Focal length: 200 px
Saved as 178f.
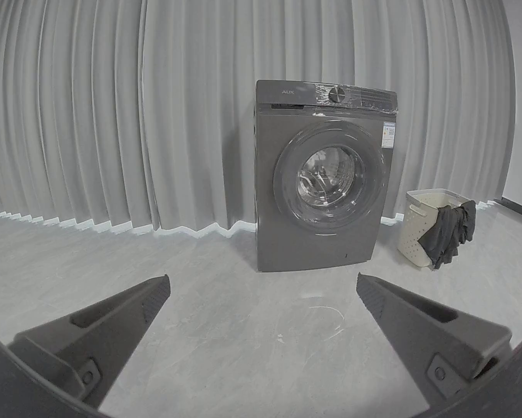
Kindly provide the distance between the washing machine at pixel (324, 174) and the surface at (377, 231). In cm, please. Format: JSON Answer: {"answer_cm": 40.0}
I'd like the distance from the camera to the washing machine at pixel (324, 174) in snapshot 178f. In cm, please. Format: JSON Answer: {"answer_cm": 89.8}
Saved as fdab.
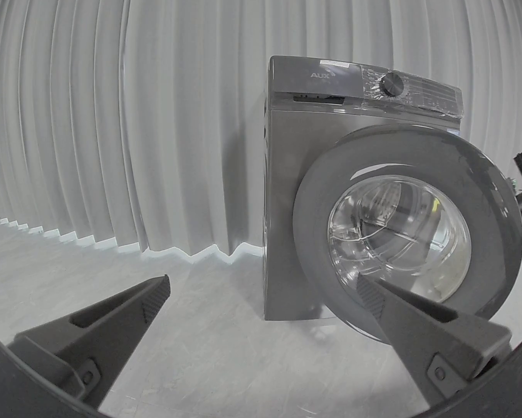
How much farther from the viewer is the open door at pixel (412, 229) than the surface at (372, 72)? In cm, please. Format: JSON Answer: {"answer_cm": 19.4}
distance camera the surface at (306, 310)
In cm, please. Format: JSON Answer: {"answer_cm": 69.1}
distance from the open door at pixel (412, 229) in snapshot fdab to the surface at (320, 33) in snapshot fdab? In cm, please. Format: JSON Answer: {"answer_cm": 88.4}
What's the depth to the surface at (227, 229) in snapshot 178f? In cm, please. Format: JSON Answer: {"answer_cm": 132.2}
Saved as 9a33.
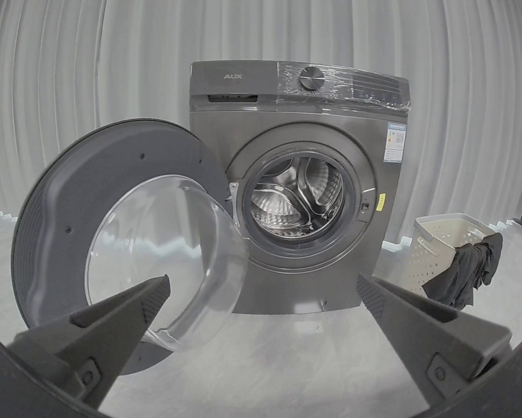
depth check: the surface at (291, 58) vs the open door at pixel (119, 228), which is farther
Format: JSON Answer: {"answer": "surface at (291, 58)"}
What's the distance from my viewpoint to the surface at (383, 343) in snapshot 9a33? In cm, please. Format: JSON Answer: {"answer_cm": 60.4}
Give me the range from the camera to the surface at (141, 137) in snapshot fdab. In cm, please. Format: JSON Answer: {"answer_cm": 81.1}
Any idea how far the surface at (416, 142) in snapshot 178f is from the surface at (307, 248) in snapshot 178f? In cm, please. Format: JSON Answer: {"answer_cm": 114.9}
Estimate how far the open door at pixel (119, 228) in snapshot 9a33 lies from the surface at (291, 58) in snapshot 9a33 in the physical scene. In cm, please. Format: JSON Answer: {"answer_cm": 99.4}
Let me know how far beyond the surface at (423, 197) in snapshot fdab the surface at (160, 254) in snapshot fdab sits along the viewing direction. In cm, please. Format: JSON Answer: {"answer_cm": 55.2}
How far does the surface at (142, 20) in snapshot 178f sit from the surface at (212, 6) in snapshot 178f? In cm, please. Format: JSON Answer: {"answer_cm": 42.6}
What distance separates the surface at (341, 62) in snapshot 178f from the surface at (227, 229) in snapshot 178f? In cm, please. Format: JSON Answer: {"answer_cm": 128.4}
